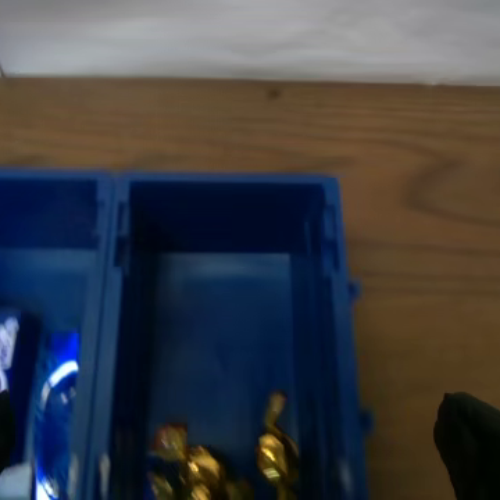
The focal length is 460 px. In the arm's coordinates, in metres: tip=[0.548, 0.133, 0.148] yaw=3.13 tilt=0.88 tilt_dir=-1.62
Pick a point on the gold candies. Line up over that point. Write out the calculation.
Gold candies: at (211, 456)
Spot straight below the gripper: (217, 418)
Gap right in the image ≈ -0.003 m
Gap up in the image ≈ -0.018 m
Image right, in the arm's axes = (cos(yaw), sin(yaw)) = (cos(3.13), sin(3.13)) = (-1.000, 0.012)
Image up, in the arm's axes = (-sin(yaw), cos(yaw)) = (-0.012, -1.000)
Move = gap right × image right + gap up × image up = -0.003 × (-1.000, 0.012) + (-0.018) × (-0.012, -1.000) = (0.003, 0.018) m
Goal = tip + move = (0.548, 0.133) + (0.003, 0.018) = (0.551, 0.151) m
Length of the move = √(0.003² + 0.018²) = 0.018 m
Lined up already (within 0.02 m)? 0.018 < 0.02, so yes
